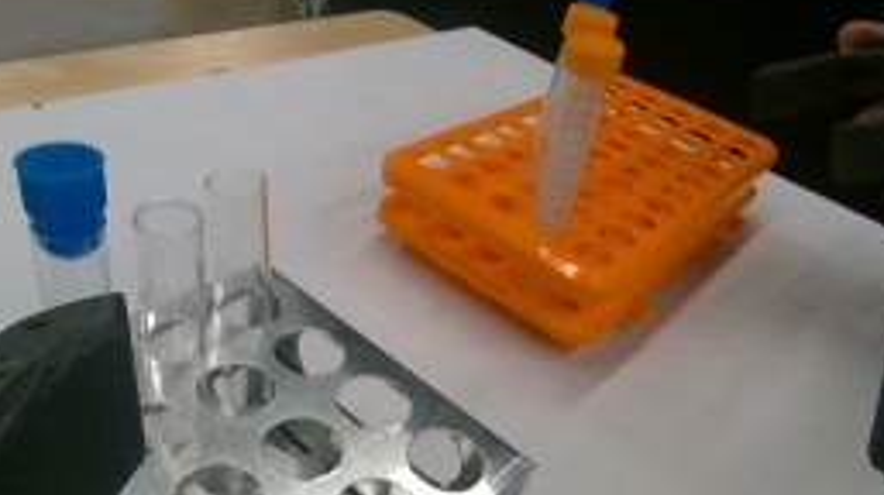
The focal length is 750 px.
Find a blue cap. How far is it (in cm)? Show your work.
Pixel: (60, 166)
Edge pixels: (60, 142), (60, 256)
Span in pixels = 256 - 142 = 114 px
Actual span ~ 2.2 cm
Distance = focal length * actual span / span in pixels = 750 * 2.2 / 114 = 14.5 cm
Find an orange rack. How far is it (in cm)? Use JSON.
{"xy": [675, 159], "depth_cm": 41.2}
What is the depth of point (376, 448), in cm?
17.4
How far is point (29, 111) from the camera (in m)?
0.406
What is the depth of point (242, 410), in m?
0.176
